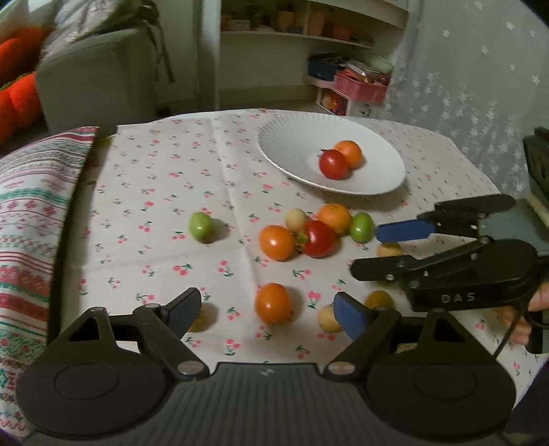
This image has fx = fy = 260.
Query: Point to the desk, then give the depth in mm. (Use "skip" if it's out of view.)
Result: column 165, row 192, 303 millimeters
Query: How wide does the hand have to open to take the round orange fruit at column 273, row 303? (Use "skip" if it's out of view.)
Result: approximately 29 millimeters
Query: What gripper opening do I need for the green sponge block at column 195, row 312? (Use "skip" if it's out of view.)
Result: skip
